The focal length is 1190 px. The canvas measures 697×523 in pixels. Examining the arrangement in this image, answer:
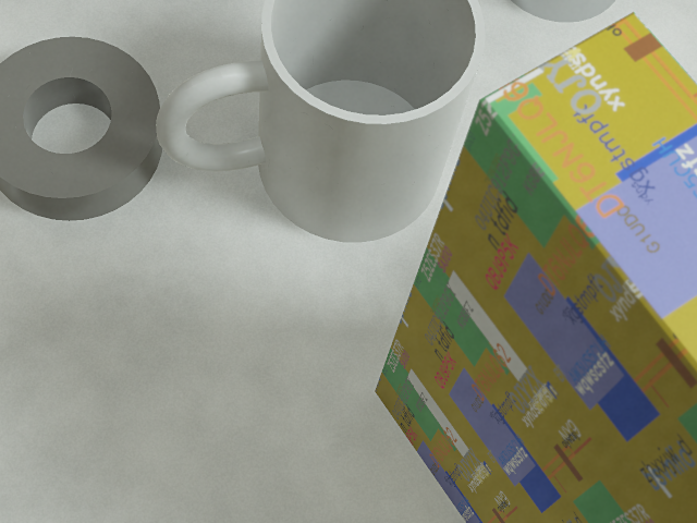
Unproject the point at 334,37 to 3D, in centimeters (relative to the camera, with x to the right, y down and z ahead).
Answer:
(-0.5, -8.2, 43.4)

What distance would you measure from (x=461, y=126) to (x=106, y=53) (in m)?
0.139

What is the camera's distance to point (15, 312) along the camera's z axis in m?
0.419

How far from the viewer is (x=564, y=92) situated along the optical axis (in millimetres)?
237

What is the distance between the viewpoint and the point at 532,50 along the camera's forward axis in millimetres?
480

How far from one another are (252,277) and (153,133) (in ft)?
0.209

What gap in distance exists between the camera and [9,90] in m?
0.432

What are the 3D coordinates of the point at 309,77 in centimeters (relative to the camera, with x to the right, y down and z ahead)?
(-1.5, -7.0, 45.3)

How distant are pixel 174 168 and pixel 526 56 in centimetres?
14.9

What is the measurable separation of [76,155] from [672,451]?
0.841ft

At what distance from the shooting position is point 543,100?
0.235 metres

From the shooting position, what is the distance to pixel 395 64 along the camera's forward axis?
44.6cm

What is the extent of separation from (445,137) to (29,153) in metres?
0.150

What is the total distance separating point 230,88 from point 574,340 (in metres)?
0.164

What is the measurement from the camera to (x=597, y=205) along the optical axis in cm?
22.7

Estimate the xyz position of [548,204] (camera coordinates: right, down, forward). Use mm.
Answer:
(39, -11, 233)

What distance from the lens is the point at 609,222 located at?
0.226m

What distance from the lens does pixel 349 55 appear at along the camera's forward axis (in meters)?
0.447
